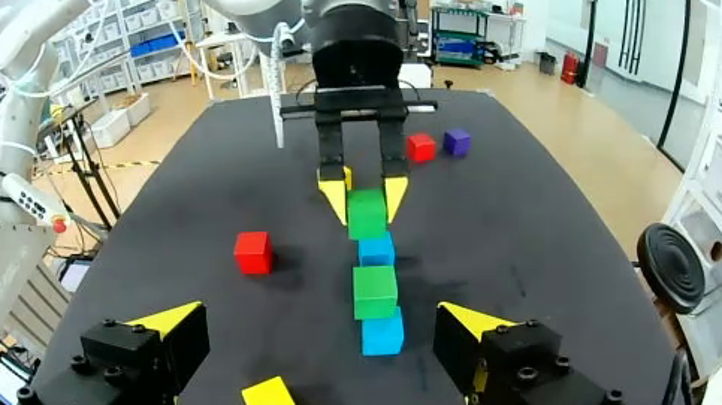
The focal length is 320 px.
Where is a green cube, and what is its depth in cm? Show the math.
Location: (374, 283)
Endpoints: (353, 292), (396, 292)
Apparent span = 396 - 353 = 43 px
Actual span ~ 3.0 cm
Distance = focal length * actual span / apparent span = 320 * 3.0 / 43 = 22.3 cm
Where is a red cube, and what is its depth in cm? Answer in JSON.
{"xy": [254, 251], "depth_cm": 28.8}
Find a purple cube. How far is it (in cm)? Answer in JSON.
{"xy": [458, 141], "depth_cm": 44.0}
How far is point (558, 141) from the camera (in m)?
2.041
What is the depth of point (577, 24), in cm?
298.0
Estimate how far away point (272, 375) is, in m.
0.219
